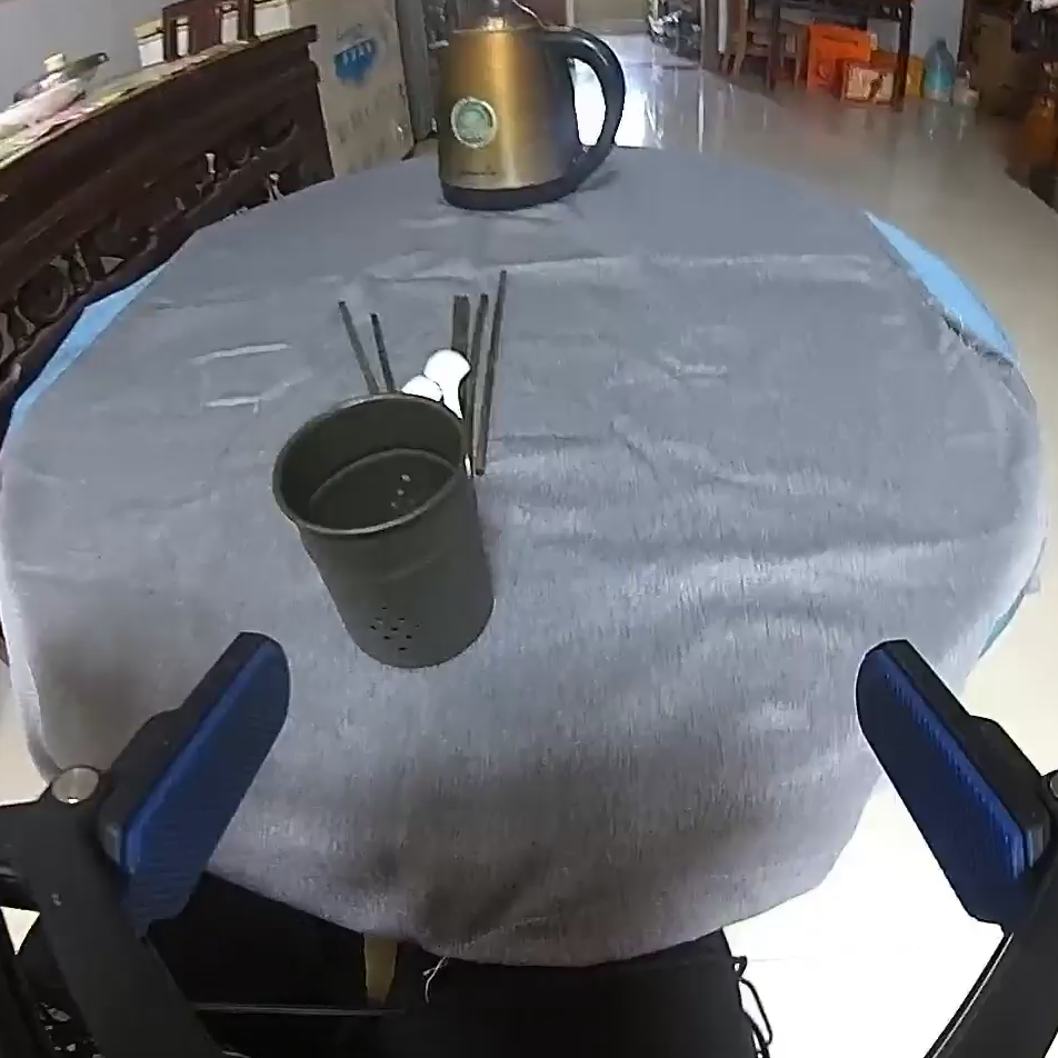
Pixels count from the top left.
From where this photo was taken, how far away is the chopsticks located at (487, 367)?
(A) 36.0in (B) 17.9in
B
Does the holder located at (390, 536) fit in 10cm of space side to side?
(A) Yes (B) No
A
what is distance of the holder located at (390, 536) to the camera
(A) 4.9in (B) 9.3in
B
